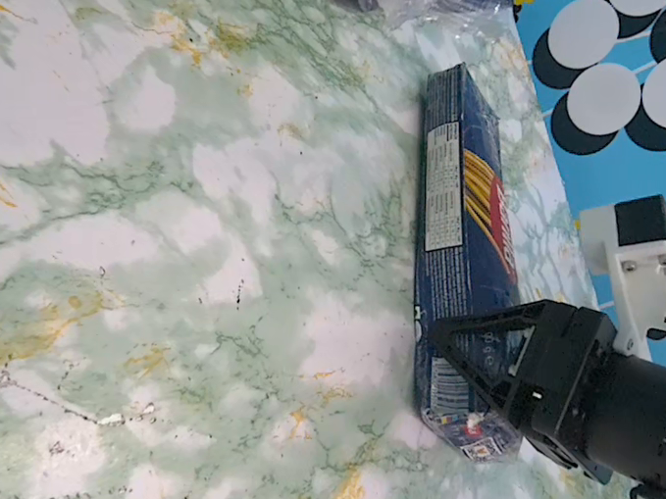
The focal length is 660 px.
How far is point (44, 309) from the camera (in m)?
0.235
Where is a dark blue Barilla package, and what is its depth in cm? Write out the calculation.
Position in the image: (462, 251)
Endpoints: (462, 64), (467, 455)
Apparent span = sqrt((467 - 462)^2 + (455 - 64)^2) = 391 px
Real span: about 27.5 cm
Depth = focal length * real span / apparent span = 660 * 27.5 / 391 = 46.4 cm
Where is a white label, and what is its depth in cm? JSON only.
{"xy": [442, 141], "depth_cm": 48.1}
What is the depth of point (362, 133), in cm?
44.2
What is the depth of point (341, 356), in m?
0.357
